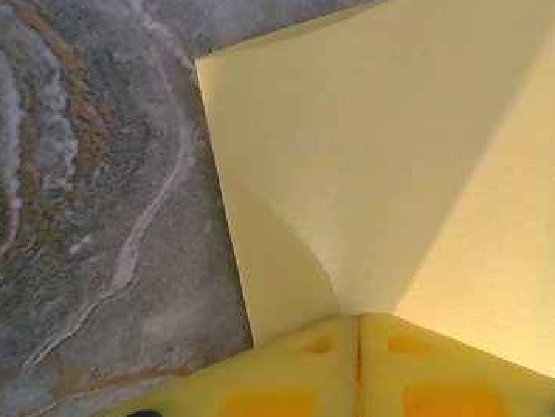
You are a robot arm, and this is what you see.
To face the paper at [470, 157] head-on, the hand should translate 1.8 cm to the right and 2.6 cm up.
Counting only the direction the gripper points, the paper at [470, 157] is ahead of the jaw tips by 1.4 cm.
